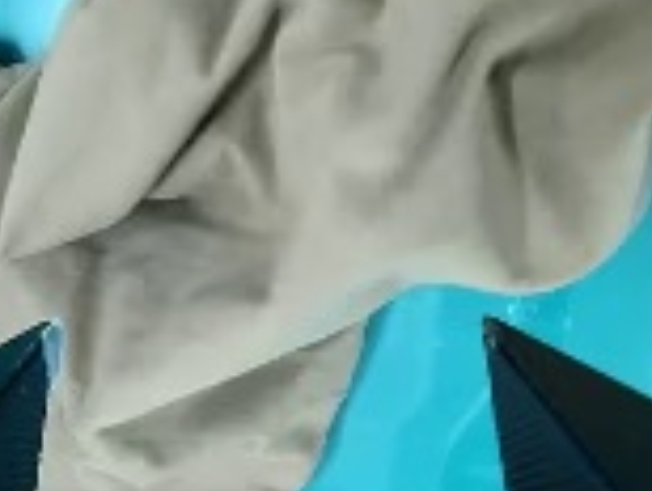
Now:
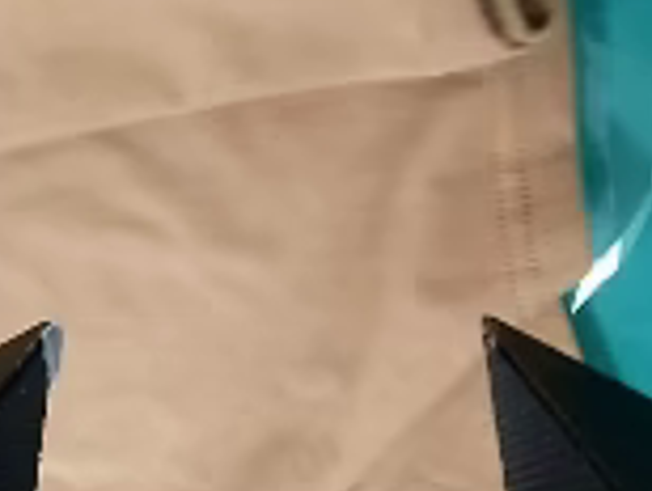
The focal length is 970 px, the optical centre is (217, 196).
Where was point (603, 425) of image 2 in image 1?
on the gripper
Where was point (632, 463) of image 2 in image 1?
on the gripper
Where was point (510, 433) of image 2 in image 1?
on the gripper
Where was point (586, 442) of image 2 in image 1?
on the gripper
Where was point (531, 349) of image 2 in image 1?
on the gripper
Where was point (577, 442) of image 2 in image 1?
on the gripper
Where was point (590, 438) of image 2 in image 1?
on the gripper
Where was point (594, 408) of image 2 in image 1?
on the gripper
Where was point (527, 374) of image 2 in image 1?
on the gripper
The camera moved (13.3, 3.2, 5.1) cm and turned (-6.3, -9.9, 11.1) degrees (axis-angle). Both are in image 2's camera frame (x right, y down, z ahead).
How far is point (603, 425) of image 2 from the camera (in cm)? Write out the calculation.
Match in image 1: it moves with the camera, so can't triangulate
Depth ≈ 12.2 cm
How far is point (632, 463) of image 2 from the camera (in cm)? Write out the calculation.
Match in image 1: it moves with the camera, so can't triangulate
Depth ≈ 11.3 cm
